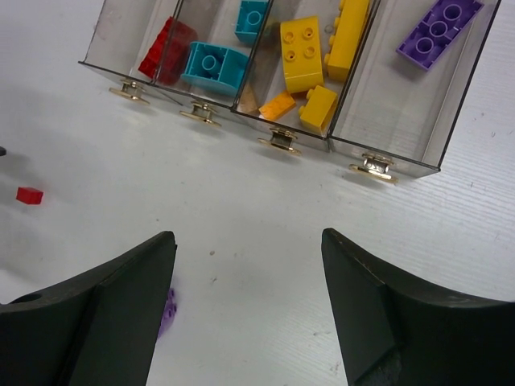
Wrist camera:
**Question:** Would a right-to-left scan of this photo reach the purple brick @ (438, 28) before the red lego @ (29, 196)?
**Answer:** Yes.

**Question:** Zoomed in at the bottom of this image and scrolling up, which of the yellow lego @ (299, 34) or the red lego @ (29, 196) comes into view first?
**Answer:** The red lego.

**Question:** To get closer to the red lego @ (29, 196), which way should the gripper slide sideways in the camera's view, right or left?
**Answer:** Left.

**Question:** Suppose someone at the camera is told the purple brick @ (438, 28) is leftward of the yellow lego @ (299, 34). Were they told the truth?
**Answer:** No.

